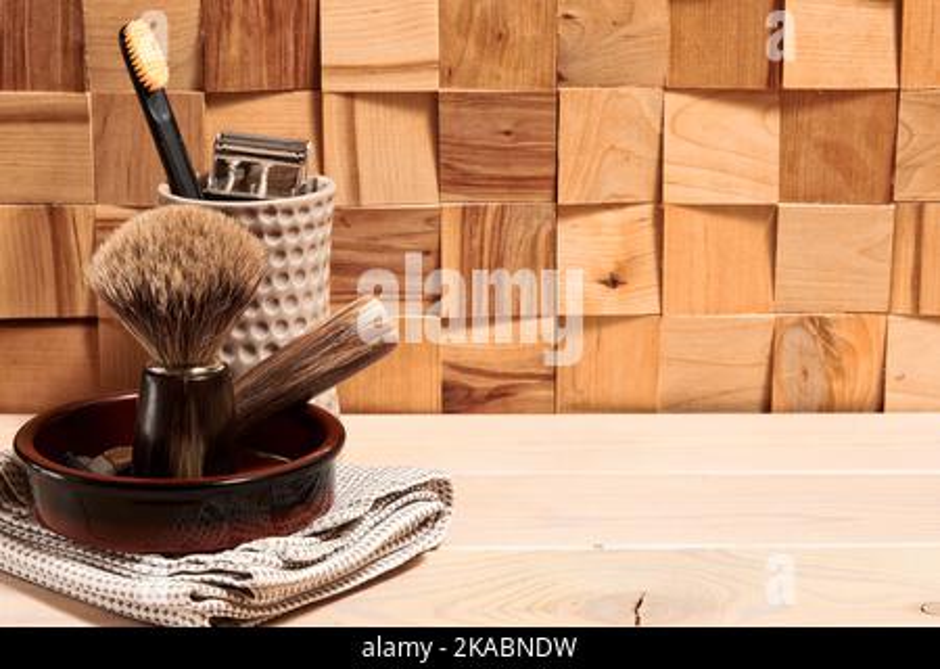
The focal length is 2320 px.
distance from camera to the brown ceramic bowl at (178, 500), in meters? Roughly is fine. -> About 0.90 m.
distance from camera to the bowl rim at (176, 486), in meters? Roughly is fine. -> About 0.90 m.
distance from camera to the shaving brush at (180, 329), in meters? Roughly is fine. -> About 0.90 m.
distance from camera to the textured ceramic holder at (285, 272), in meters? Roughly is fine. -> About 1.03 m.
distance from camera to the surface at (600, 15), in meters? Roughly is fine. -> About 1.09 m.
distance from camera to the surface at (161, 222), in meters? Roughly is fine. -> About 0.90 m.
